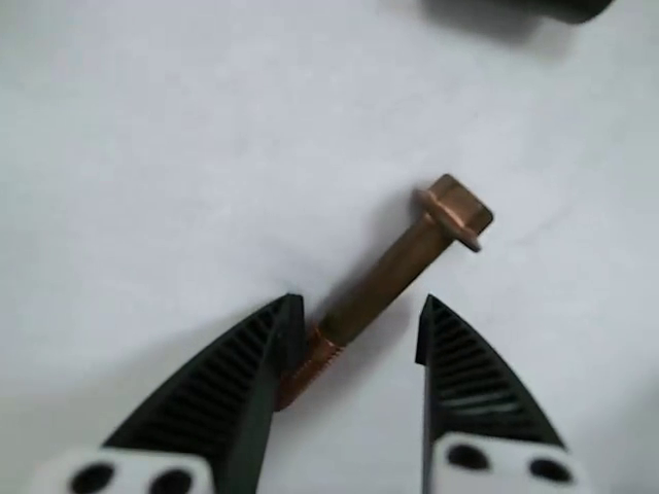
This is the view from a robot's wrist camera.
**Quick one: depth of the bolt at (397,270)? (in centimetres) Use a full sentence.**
The bolt at (397,270) has a depth from the camera of 11 centimetres.

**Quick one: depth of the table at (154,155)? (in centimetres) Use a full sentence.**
The table at (154,155) has a depth from the camera of 9 centimetres.

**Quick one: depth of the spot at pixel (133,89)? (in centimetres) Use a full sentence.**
The spot at pixel (133,89) has a depth from the camera of 9 centimetres.

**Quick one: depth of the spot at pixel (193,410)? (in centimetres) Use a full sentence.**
The spot at pixel (193,410) has a depth from the camera of 9 centimetres.

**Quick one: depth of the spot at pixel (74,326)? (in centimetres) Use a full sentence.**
The spot at pixel (74,326) has a depth from the camera of 10 centimetres.

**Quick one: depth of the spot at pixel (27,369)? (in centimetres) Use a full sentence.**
The spot at pixel (27,369) has a depth from the camera of 11 centimetres.

